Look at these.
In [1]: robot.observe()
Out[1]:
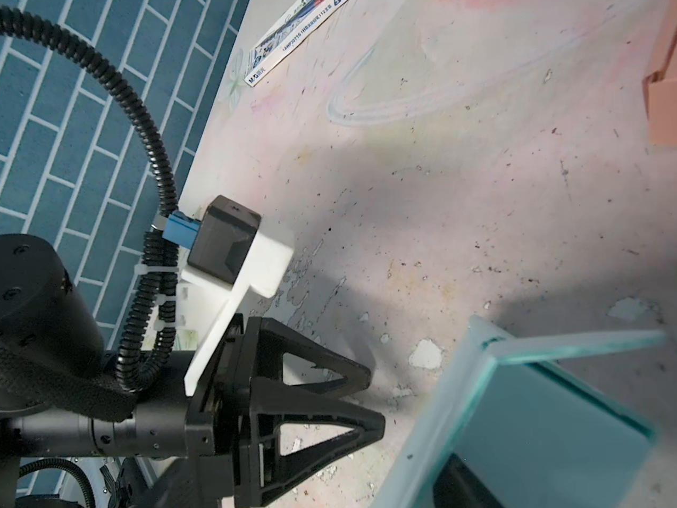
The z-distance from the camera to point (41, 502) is twelve inches.
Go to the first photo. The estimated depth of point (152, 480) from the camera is fifteen inches.
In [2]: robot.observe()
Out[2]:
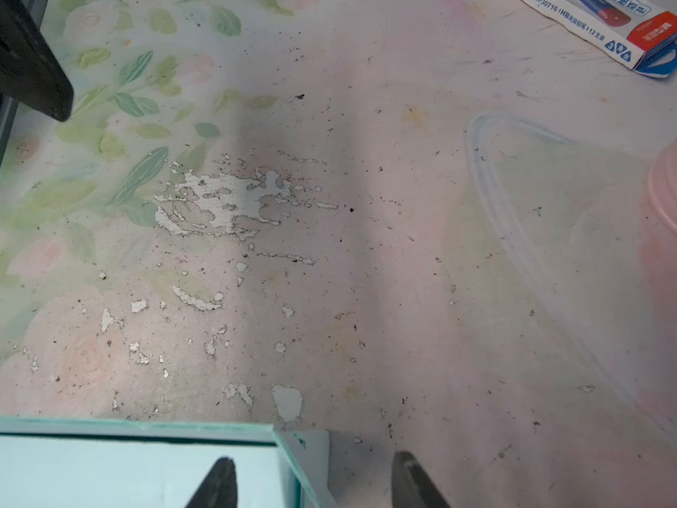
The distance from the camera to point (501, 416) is eight inches.
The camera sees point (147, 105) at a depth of thirteen inches.
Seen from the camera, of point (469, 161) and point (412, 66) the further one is point (412, 66).
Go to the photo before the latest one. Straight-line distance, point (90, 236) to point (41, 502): fourteen inches.
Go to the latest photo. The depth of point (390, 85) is thirteen inches.
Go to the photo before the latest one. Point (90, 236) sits twenty-one inches from the camera.
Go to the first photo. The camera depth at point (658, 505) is six inches.
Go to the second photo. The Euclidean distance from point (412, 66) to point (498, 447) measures eleven inches.
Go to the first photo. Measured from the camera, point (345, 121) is fourteen inches away.
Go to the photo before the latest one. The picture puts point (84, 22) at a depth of nineteen inches.
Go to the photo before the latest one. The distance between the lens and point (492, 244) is nine inches.
